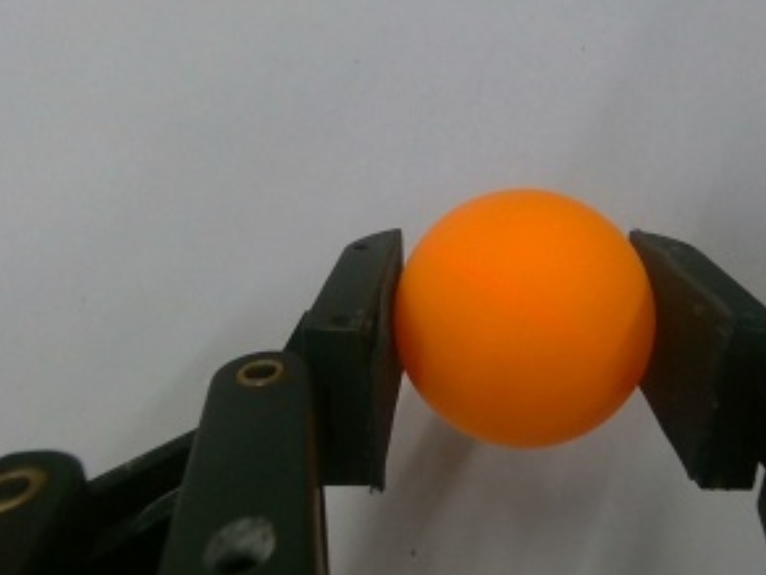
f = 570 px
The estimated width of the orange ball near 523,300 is 0.034 metres.
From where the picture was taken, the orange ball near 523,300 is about 0.068 metres away.
